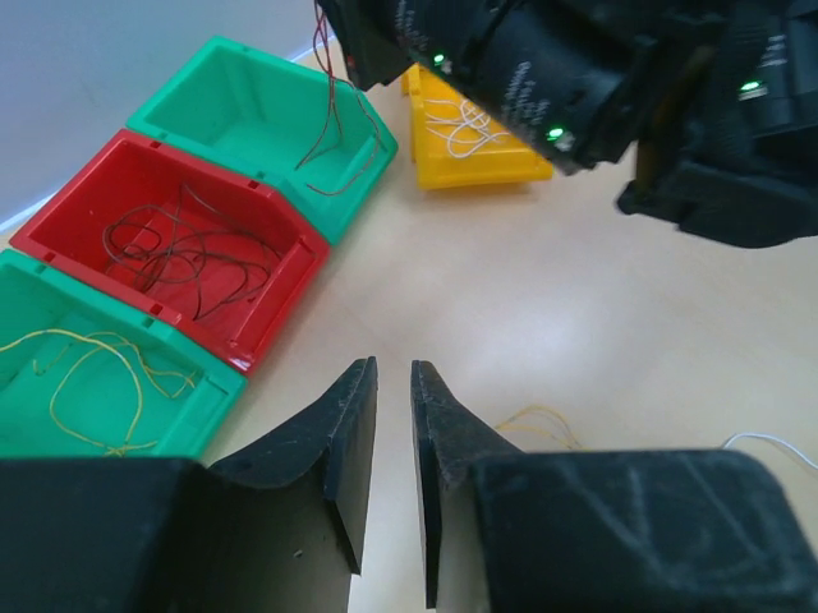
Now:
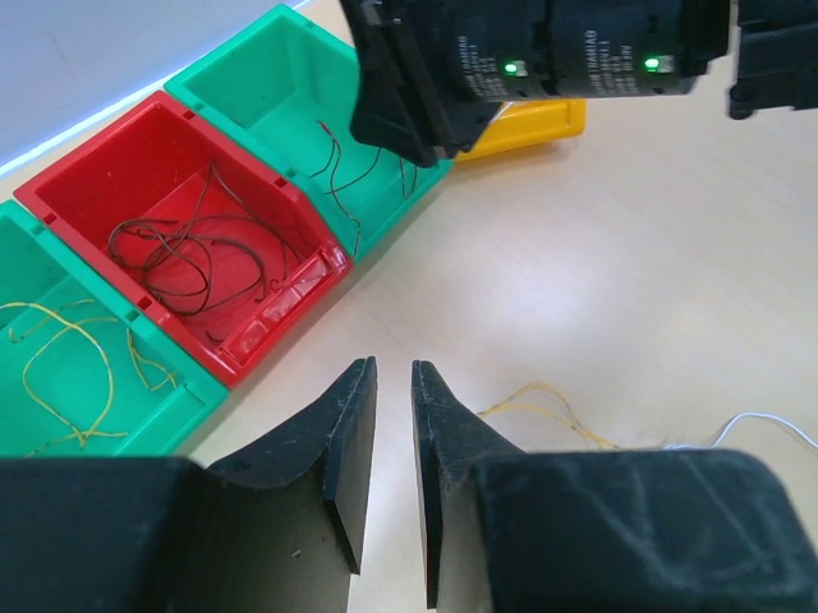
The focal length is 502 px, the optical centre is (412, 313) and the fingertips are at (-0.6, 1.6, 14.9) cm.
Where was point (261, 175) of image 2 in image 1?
[234, 182]
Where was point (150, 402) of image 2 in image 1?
[173, 409]
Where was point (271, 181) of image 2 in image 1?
[245, 185]
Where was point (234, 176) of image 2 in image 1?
[208, 191]
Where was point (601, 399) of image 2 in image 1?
[599, 420]
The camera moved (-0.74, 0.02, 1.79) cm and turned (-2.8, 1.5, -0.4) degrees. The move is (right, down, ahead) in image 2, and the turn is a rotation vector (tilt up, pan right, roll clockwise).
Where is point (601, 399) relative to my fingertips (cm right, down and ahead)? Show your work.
In image 1: (599, 420)
Lens distortion: small
Corrected for the turn = (599, 420) rotated by (2.8, -1.5, 0.4) degrees = (582, 395)
Shift in x = 582 − 601 = -19 px
Pixels from centre = 582 − 412 = 170 px
Depth = (focal length × move right − pixels from centre × move ahead) ÷ shift = (502 × (-0.74) − 170 × 1.79) ÷ (-19) = (-371.48 − 304.3) ÷ (-19) = -675.78 ÷ (-19) = 35.6 cm
Right of the camera = (x − centre x) × depth ÷ focal length = (601 − 412) × 35.6 ÷ 502 = 13.4 cm
Down from the camera = (y − centre y) × depth ÷ focal length = (399 − 313) × 35.6 ÷ 502 = 6.1 cm
From the fingertips = (right, down, depth) − fingertips = (13.4, 6.1, 35.6) − (-0.6, 1.6, 14.9) = (14.0, 4.5, 20.7) cm
Would the fingertips close on that exact spot? no
